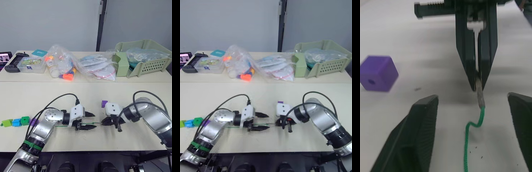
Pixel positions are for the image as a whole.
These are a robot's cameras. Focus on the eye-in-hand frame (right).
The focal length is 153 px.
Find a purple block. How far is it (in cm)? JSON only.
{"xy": [376, 73], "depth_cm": 15.0}
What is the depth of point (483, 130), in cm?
12.5
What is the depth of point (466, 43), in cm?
12.5
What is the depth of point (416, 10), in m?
0.17
